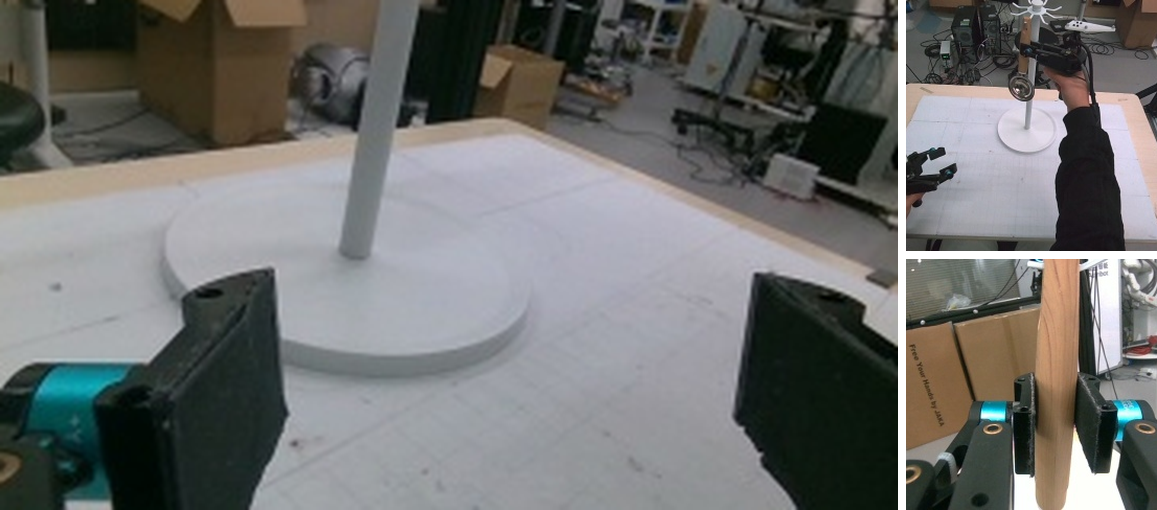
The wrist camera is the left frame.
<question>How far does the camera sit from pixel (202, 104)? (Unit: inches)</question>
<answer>The camera is 88.9 inches from pixel (202, 104).</answer>
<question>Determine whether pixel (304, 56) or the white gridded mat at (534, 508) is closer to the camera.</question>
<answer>The white gridded mat at (534, 508), it seems.</answer>
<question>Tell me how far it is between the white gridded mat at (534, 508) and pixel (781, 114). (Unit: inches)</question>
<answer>It's about 157.8 inches.</answer>
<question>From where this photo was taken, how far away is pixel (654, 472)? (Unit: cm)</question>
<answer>Roughly 29.9 centimeters.</answer>
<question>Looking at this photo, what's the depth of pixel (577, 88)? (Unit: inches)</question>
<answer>Somewhere near 152.9 inches.</answer>
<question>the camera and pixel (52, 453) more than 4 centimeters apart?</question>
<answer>Yes</answer>
